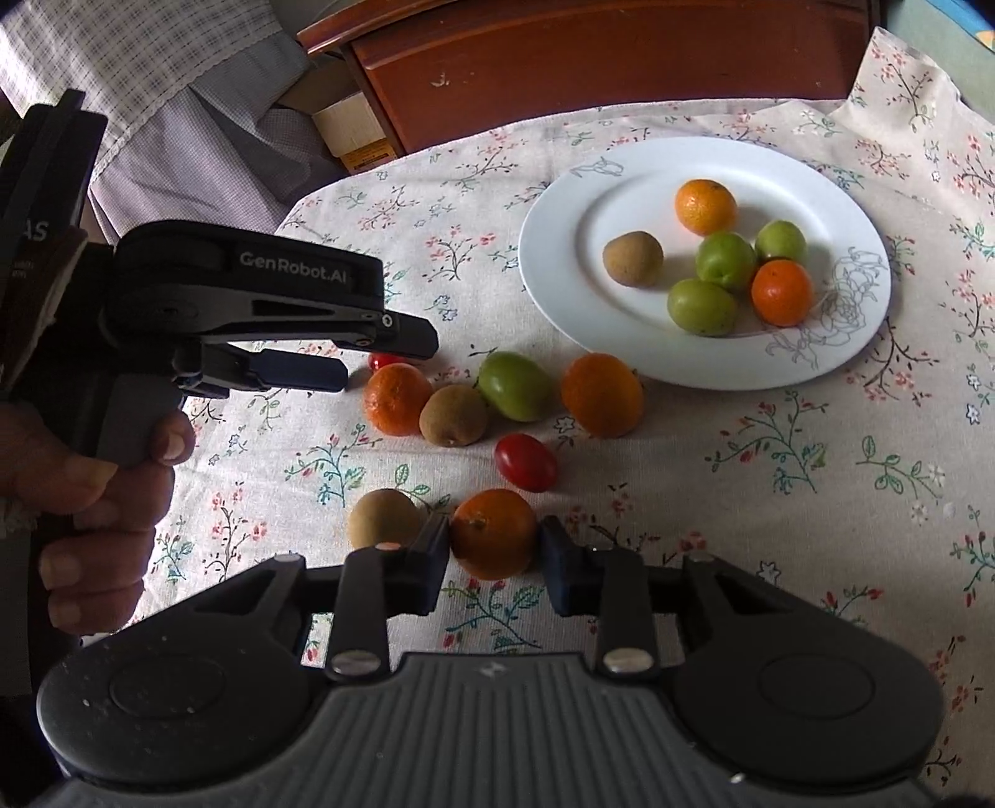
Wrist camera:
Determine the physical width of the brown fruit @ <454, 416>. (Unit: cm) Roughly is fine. 3 cm
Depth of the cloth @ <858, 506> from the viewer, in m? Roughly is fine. 0.13 m
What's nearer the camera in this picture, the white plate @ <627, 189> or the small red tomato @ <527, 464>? the small red tomato
